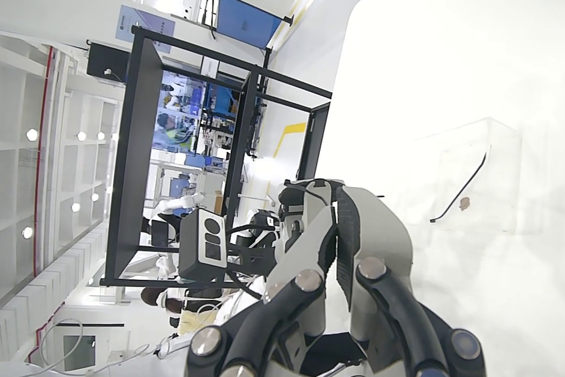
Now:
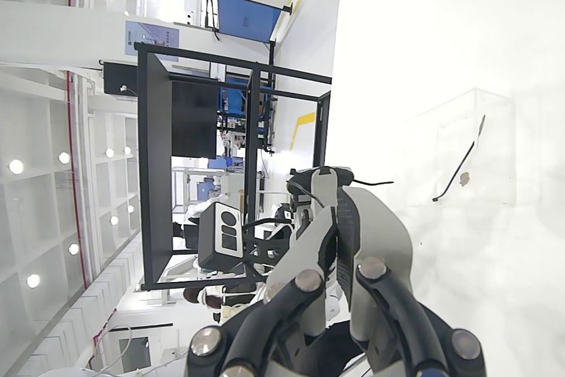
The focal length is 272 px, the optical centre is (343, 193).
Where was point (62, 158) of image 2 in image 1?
[30, 135]
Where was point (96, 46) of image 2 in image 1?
[86, 25]
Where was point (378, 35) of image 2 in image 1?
[386, 56]
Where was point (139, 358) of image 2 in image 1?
[83, 358]
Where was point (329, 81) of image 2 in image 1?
[327, 94]
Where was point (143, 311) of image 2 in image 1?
[94, 307]
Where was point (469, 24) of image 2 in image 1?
[481, 58]
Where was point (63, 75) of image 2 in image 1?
[45, 49]
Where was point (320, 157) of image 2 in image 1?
[306, 168]
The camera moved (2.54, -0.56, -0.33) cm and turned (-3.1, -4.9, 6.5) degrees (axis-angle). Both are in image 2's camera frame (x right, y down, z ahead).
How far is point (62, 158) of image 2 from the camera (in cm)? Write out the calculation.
In image 1: (30, 135)
Lens distortion: too large to triangulate
Depth by eye ≈ 325.3 cm
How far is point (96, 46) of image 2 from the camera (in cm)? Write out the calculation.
In image 1: (86, 25)
Lens distortion: too large to triangulate
Depth by eye ≈ 315.1 cm
